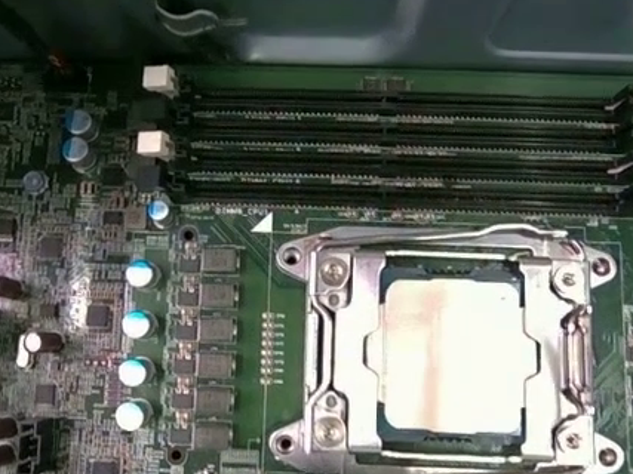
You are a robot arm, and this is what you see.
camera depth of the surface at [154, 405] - 7 in
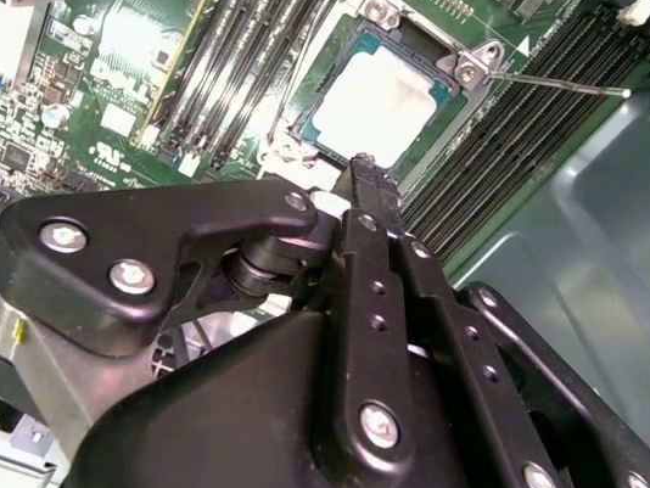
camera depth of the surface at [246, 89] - 8 in
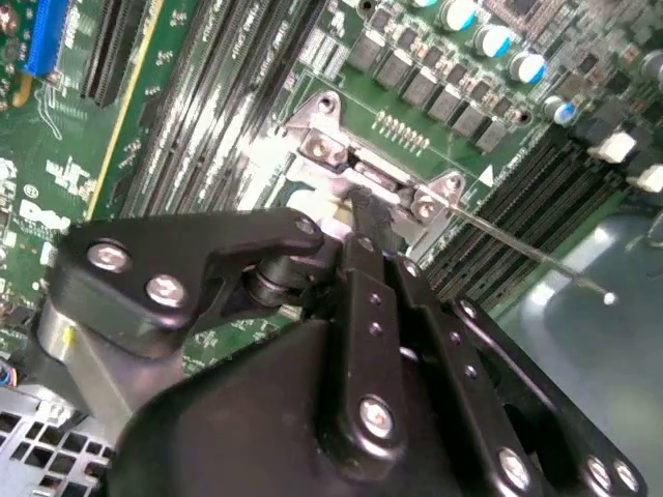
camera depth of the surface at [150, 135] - 6 in
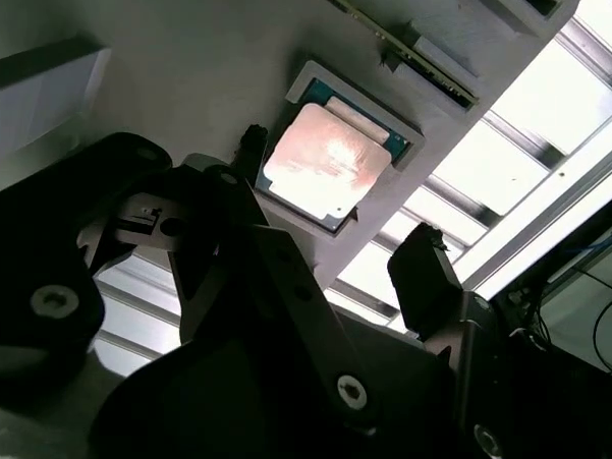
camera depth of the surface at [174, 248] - 4 in
